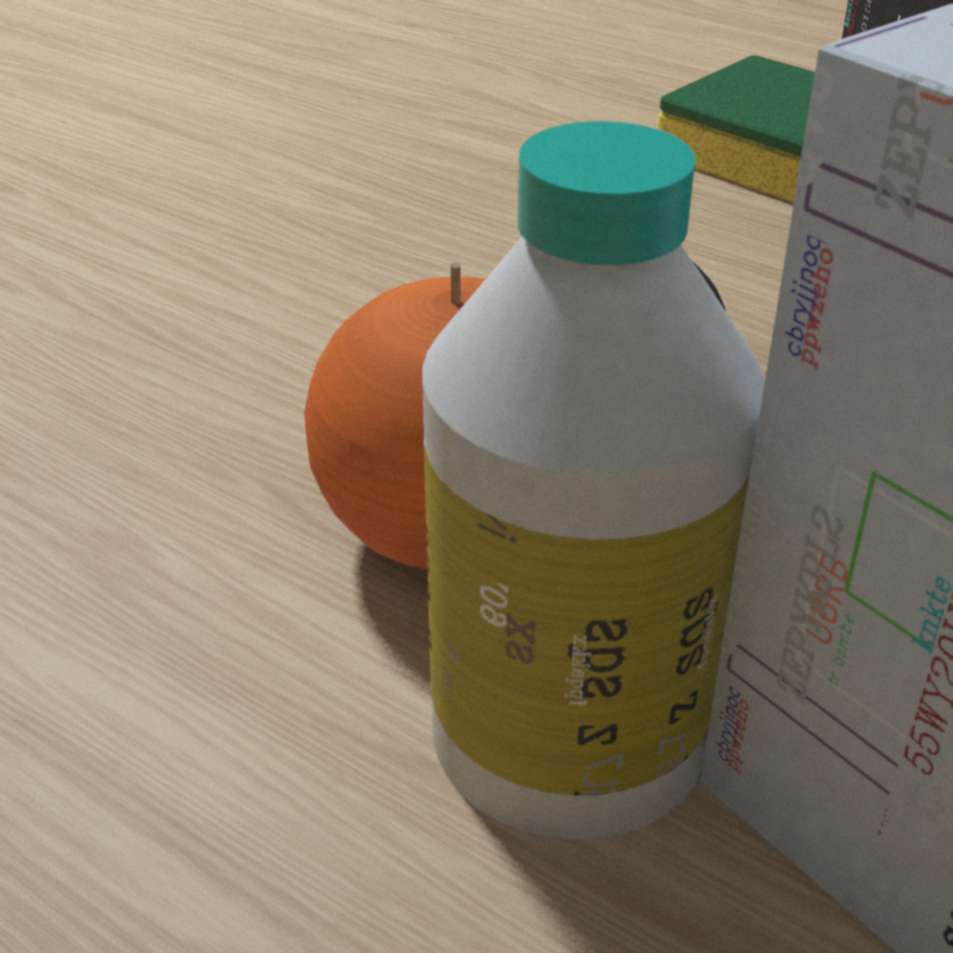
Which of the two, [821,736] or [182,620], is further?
[182,620]

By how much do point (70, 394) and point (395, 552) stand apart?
0.15 metres

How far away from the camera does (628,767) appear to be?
0.27 metres

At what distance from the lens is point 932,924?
24.9cm

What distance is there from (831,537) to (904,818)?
0.188 feet

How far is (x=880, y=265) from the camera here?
199 mm

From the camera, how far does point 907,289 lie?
197mm

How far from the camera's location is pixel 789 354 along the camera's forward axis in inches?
8.73

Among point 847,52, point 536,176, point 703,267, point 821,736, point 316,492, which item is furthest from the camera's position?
point 703,267

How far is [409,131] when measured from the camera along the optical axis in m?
0.59

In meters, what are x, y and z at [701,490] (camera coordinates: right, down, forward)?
(0.040, 0.002, 0.232)

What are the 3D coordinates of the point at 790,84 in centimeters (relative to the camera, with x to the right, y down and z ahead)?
(13.6, -17.0, 56.5)

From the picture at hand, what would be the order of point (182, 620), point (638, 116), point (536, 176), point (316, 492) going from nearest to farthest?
point (536, 176), point (182, 620), point (316, 492), point (638, 116)

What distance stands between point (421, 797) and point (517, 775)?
0.03 metres

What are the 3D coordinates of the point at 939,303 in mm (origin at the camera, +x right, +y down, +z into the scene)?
(69, -26, 193)

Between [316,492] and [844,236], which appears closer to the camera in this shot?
[844,236]

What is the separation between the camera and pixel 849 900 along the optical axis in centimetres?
26.7

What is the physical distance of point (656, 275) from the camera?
0.732 feet

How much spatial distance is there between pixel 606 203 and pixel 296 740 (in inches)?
6.13

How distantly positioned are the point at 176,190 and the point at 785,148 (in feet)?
0.82

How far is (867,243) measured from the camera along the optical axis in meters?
0.20

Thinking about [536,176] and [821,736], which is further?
[821,736]

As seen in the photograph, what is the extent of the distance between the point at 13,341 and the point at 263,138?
0.605 feet
